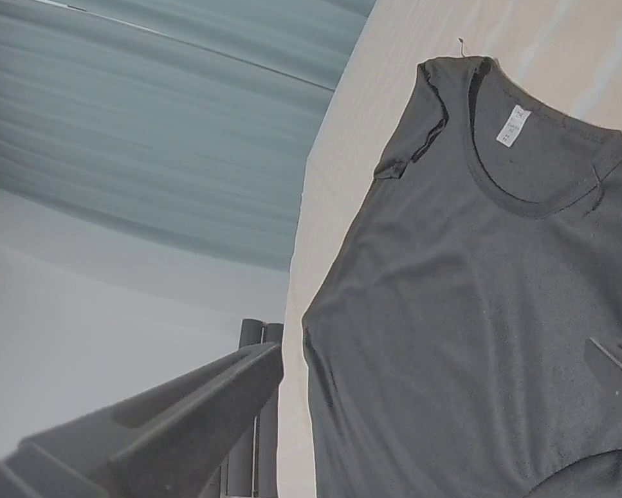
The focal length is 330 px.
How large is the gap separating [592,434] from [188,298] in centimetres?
262.0

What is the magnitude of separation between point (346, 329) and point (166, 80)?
5.741 ft

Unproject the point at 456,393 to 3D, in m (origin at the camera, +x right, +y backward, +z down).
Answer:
(0.101, -0.230, 0.113)

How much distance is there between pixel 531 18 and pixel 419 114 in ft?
0.607

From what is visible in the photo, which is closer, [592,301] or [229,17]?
[592,301]

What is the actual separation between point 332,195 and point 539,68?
2.110ft

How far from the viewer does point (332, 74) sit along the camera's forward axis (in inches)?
61.31

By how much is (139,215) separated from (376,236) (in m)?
2.446

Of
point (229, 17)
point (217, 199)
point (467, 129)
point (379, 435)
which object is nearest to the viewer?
point (467, 129)

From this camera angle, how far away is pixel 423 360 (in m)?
0.284

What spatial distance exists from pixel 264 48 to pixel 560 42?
63.93 inches

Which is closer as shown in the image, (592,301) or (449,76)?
(592,301)

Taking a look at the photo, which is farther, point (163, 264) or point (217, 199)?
point (163, 264)

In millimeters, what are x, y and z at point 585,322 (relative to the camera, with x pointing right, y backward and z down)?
(132, -130, 44)

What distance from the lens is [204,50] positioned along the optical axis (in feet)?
5.016

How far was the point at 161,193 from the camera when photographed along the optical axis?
230.1 cm

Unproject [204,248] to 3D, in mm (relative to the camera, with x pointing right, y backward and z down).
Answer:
(-834, -2717, 12)

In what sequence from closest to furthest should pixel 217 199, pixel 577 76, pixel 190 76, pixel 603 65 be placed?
pixel 603 65
pixel 577 76
pixel 190 76
pixel 217 199

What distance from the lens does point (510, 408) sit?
0.174 meters

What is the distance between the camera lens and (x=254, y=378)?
92 millimetres

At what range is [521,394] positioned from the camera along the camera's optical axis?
6.58 inches

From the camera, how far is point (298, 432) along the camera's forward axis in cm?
71.3

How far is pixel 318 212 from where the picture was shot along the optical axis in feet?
3.143
